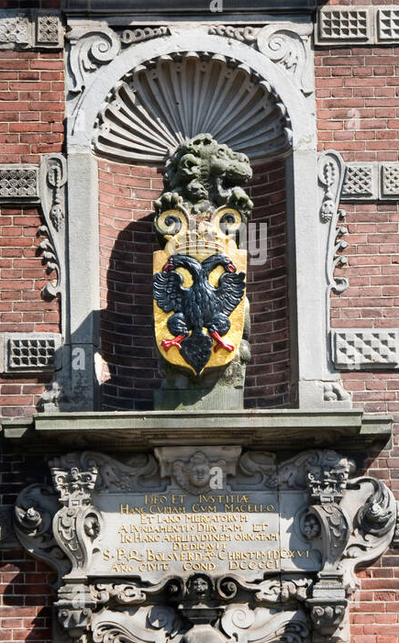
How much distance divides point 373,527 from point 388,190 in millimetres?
2395

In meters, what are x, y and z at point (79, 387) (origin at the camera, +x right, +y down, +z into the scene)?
(-0.81, 0.44, 18.19)

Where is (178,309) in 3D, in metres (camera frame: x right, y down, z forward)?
(-0.14, -0.08, 18.03)

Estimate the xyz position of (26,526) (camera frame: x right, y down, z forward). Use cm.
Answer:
(-114, 134, 1784)

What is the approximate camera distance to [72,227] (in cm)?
1855

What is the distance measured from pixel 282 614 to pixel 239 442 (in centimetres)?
116

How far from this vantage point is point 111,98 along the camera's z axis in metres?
18.9

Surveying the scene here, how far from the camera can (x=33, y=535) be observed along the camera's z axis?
58.6 ft

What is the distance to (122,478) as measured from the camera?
1796 centimetres

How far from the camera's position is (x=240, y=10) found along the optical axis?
62.5 ft

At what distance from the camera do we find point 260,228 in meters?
18.9

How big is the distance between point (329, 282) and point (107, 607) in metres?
2.71

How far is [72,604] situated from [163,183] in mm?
3172

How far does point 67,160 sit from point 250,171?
127 centimetres

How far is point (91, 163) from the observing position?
18.7 meters

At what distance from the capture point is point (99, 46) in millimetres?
18933

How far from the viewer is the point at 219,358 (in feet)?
59.1

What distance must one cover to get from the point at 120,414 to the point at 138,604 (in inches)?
49.0
